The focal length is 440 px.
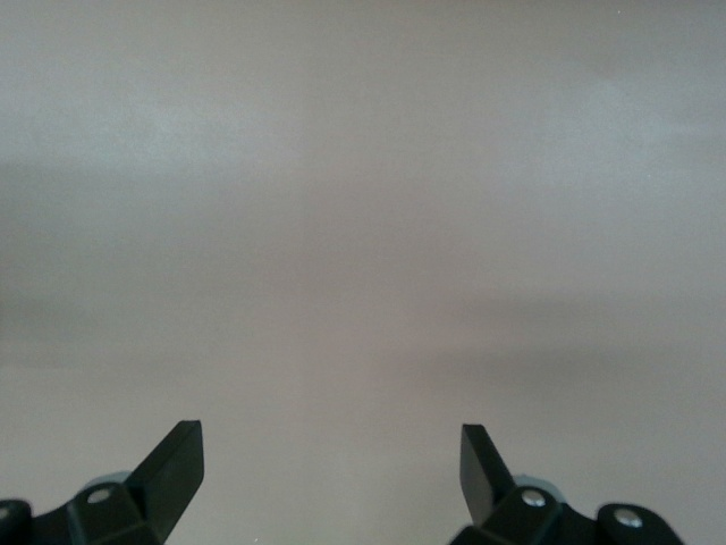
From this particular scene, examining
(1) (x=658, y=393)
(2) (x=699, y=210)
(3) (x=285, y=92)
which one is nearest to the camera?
(3) (x=285, y=92)

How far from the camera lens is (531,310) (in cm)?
55.4

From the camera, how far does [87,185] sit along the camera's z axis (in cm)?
51.7

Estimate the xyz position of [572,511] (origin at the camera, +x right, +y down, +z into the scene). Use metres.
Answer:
(0.050, 0.058, 0.105)

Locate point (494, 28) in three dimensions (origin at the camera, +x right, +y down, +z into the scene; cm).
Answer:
(14.7, -28.1, 49.9)

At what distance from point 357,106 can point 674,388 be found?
1.796 ft

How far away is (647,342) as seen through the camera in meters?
0.565

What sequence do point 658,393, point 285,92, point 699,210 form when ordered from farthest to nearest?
point 658,393, point 699,210, point 285,92

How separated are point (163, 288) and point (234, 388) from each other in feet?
0.503

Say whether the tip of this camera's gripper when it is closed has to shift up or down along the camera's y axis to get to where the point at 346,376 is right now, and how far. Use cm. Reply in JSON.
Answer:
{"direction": "down", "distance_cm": 7.1}

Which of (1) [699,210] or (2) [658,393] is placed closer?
(1) [699,210]

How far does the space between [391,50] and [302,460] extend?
1.713 feet

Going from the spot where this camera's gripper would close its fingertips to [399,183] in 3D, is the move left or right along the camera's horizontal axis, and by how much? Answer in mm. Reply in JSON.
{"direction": "right", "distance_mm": 51}

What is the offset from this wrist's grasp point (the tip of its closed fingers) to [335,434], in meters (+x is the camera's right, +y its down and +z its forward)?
(-0.029, 0.150, 0.412)

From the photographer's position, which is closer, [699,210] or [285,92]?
[285,92]

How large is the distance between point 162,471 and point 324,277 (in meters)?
0.425

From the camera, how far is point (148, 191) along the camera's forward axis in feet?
1.704

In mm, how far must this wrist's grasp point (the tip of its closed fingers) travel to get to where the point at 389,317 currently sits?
390

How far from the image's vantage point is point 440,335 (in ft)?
1.827

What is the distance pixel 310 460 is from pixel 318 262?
265 mm

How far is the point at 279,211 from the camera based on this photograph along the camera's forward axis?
527mm

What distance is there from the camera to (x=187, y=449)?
5.37 inches

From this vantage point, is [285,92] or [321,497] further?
[321,497]

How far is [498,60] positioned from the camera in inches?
19.87

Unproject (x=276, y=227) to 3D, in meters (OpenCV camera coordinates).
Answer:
(-0.108, -0.056, 0.530)

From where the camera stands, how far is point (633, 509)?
97mm

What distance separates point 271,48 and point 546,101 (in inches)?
12.78
